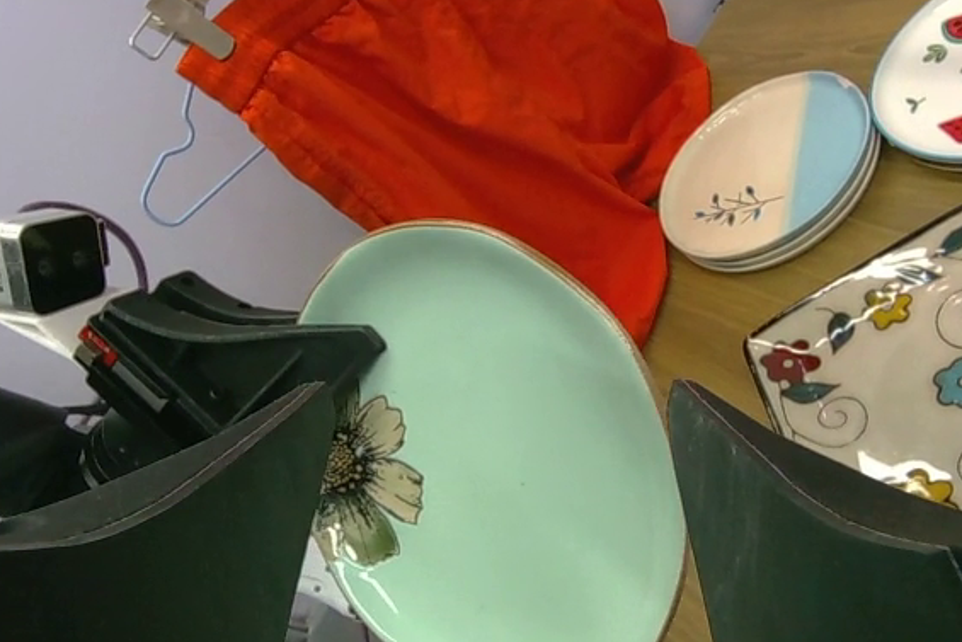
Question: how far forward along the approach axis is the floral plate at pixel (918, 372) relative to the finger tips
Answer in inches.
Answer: roughly 6.8 in

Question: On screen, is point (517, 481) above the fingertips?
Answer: no

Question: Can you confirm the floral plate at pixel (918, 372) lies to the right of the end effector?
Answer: yes

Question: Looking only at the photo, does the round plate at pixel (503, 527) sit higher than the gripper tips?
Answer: no

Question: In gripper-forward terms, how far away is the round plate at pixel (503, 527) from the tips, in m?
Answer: roughly 0.023 m

